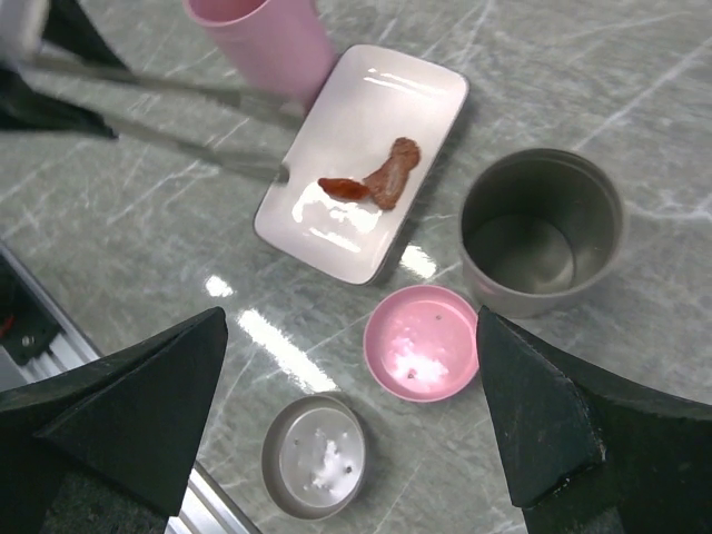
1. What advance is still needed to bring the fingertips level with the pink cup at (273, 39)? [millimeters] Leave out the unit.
340
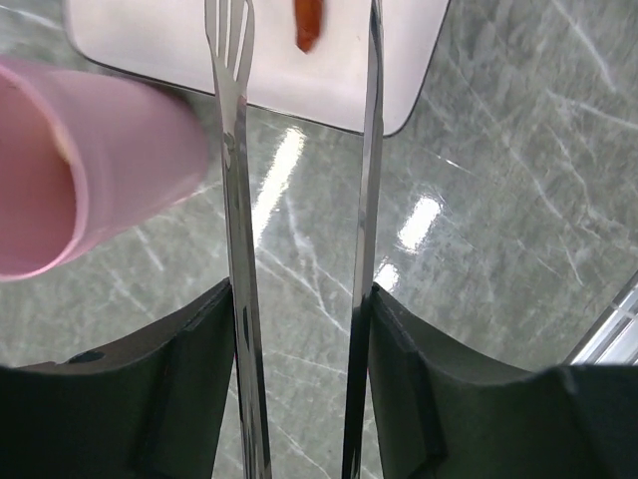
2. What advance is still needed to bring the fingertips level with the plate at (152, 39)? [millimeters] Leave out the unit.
201
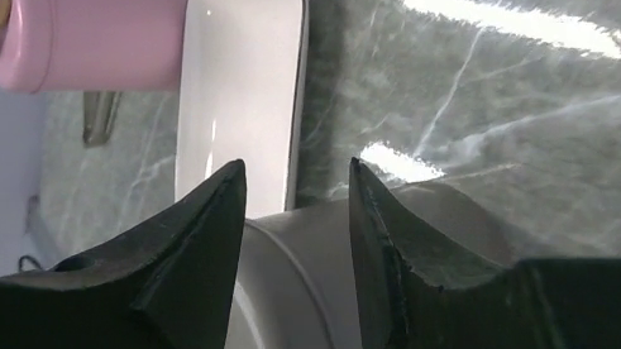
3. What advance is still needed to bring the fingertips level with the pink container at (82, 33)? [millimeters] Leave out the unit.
213
